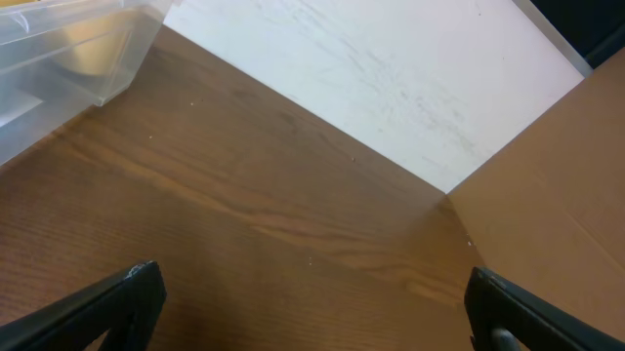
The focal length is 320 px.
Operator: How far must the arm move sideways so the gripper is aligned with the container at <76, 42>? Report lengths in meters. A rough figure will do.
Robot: It's 0.14m left.
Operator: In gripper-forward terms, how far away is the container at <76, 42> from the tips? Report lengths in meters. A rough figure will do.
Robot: 0.13m in the pointing direction.
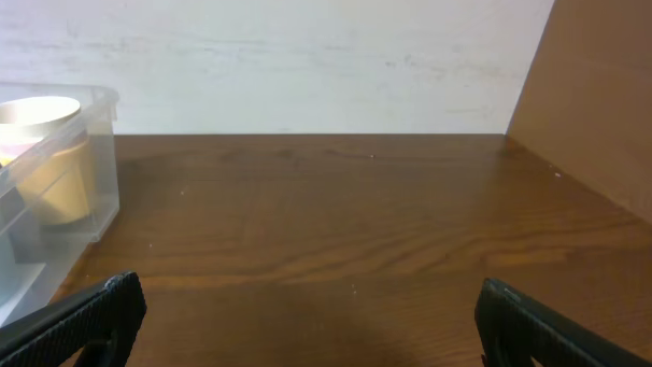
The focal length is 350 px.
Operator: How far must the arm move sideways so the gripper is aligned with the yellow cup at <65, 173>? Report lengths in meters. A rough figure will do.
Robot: It's 0.20m left.
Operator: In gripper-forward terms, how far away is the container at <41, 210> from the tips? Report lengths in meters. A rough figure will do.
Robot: 0.15m in the pointing direction.
